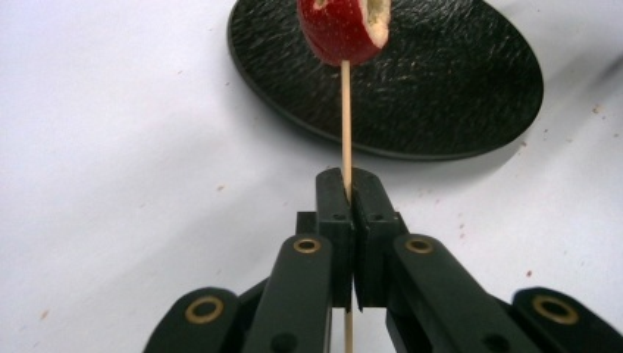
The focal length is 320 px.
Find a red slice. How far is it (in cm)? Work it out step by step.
Location: (343, 24)
Opposite edges: (304, 33), (388, 33)
Apparent size = 388 - 304 = 84 px
True size ~ 2.4 cm
Distance from the camera = focal length * true size / apparent size = 320 * 2.4 / 84 = 9.1 cm
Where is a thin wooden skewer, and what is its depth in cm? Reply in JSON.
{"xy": [347, 180], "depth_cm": 9.5}
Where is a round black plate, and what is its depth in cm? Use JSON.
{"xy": [448, 87], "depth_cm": 20.9}
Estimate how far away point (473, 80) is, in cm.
21.3
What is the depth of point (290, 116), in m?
0.162
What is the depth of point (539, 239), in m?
0.164
